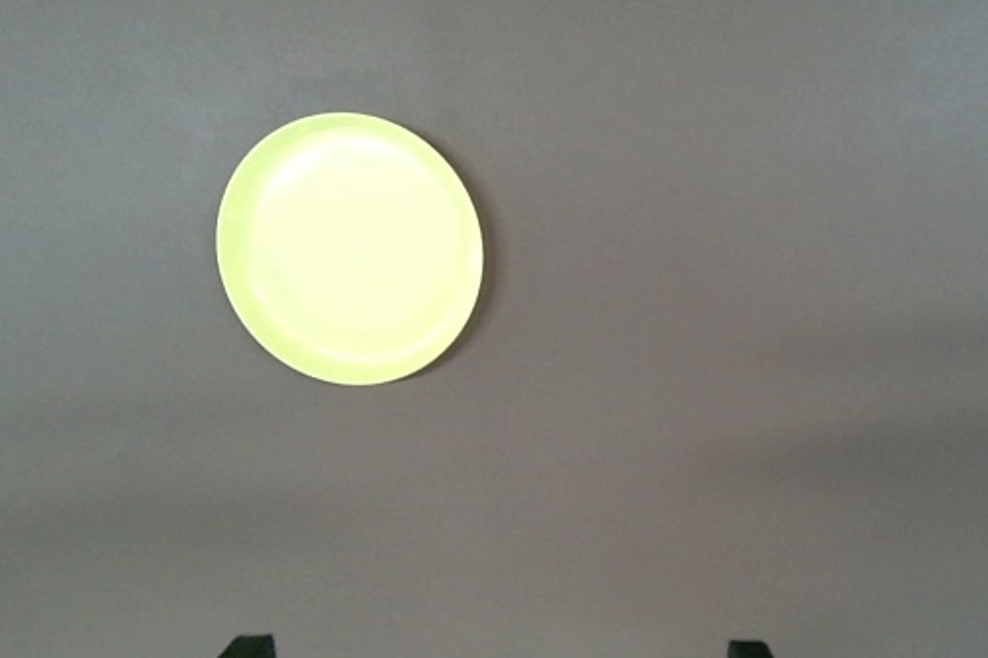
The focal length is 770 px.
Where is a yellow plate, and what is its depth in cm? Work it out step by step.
Pixel: (350, 247)
Opposite edges: (350, 113), (350, 384)
Apparent span = 384 − 113 = 271 px
True span ≈ 18.8 cm
Distance from the camera = focal length × true span / apparent span = 770 × 18.8 / 271 = 53.4 cm
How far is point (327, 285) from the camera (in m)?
0.55
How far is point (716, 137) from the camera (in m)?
0.52
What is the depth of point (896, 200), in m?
0.52
